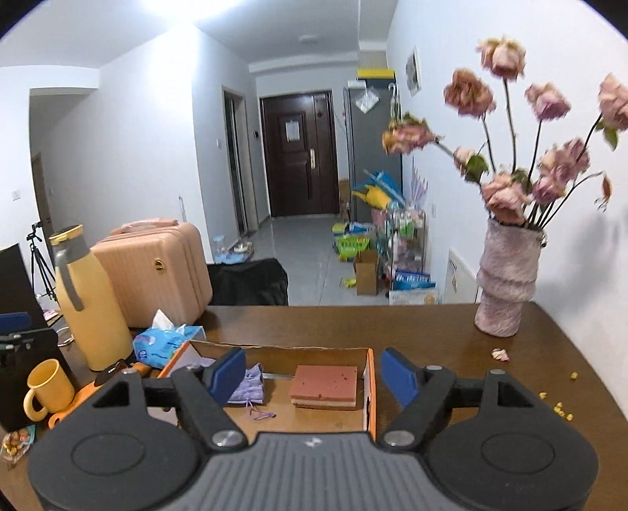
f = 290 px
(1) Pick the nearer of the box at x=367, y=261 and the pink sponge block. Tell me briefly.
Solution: The closer one is the pink sponge block.
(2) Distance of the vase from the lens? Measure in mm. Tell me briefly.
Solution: Depth: 460 mm.
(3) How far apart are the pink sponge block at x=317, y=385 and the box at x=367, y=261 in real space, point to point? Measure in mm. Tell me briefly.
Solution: Looks like 1868 mm.
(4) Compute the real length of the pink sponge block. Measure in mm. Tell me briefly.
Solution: 101 mm or so.
